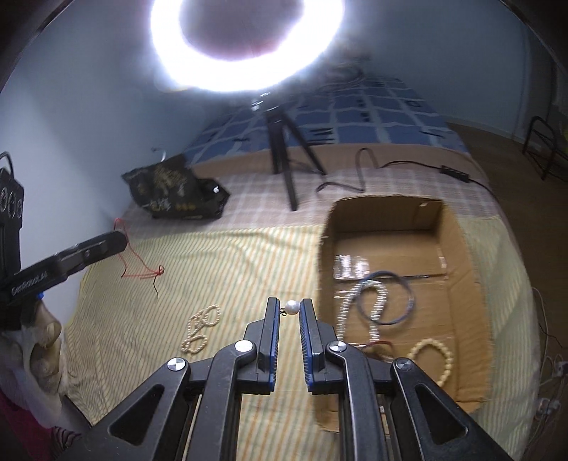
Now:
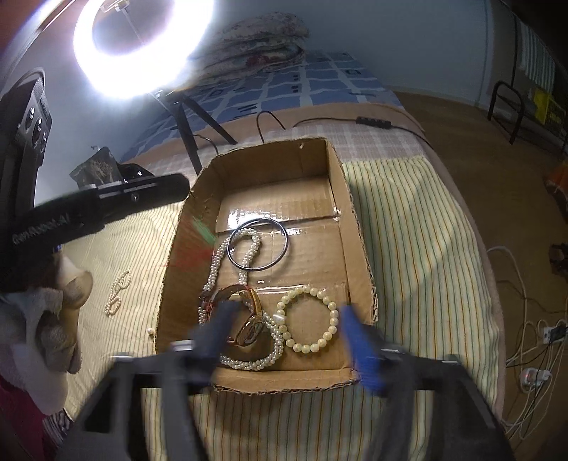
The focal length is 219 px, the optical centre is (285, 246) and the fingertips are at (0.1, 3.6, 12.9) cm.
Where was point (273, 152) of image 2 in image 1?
[394, 205]
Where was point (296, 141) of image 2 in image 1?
[419, 199]
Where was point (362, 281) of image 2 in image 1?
[478, 337]
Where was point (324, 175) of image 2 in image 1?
[430, 231]
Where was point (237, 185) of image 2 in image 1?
[348, 229]
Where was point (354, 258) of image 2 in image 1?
[470, 318]
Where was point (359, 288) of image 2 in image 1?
[472, 342]
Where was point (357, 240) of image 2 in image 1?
[479, 308]
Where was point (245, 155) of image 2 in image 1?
[368, 203]
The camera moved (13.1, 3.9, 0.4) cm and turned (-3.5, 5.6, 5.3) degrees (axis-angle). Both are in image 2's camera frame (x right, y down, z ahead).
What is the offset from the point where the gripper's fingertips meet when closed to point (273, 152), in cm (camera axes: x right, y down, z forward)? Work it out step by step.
Match in image 1: (394, 205)
Lens distortion: too large to triangulate
Estimated depth ~ 26.6 cm
Right of the camera ~ -1.6 cm
Down from the camera ~ -12.3 cm
From the fingertips = (right, down, depth) - fingertips = (-1.6, -12.3, 26.6) - (0.1, 3.6, 12.9) = (-1.7, -15.9, 13.7) cm
Would closing now pinch that exact spot? no
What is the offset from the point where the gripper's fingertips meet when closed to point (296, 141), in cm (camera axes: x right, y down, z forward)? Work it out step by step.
Match in image 1: (419, 199)
Lens distortion: too large to triangulate
Estimated depth ~ 25.2 cm
Right of the camera ~ 1.3 cm
Down from the camera ~ -13.2 cm
From the fingertips = (right, down, depth) - fingertips = (1.3, -13.2, 25.2) - (0.1, 3.6, 12.9) = (1.2, -16.8, 12.3) cm
Would closing now pinch that exact spot? no
